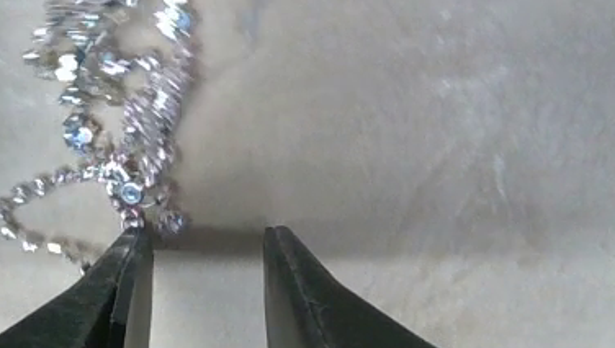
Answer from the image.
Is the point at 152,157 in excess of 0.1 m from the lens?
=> yep
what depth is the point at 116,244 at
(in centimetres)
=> 13.0 cm
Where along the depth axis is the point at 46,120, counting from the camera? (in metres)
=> 0.137 m
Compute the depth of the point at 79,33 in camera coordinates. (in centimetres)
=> 13.0 cm
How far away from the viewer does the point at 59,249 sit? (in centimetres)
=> 15.1 cm
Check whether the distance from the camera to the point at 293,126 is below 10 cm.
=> nope
